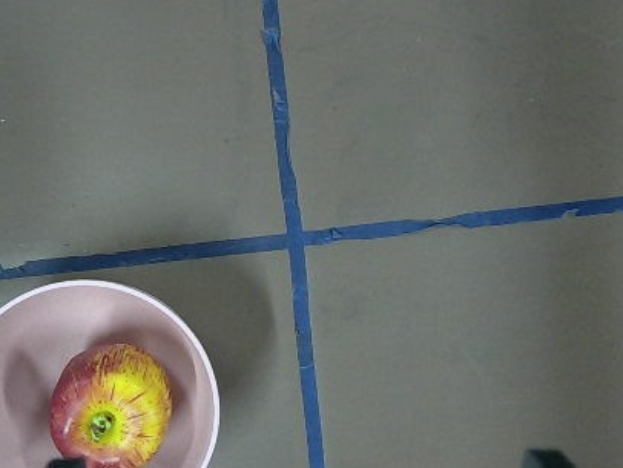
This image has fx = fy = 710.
- the spot at pixel (157,108) further than 40in from cam
Write 1 for yes and 0 for no.
- 0
- For the spot at pixel (295,461) and the spot at pixel (3,332), whose distance to the camera is larger?
- The spot at pixel (295,461), it's more distant.
- How far back from the lens is the spot at pixel (237,372)?
- About 18.4in from the camera.
- 10in — is the spot at pixel (129,20) closer than that to the camera? Write 1 for yes and 0 for no.
- 0
- Estimate, in the real 3D scene, the distance from the spot at pixel (29,169) to the spot at pixel (157,108).
- They're about 3.6in apart.
- depth of the spot at pixel (369,214)
- Maybe 18.1in.
- What's the z-distance of the spot at pixel (29,169) from the camera?
- Roughly 17.3in.
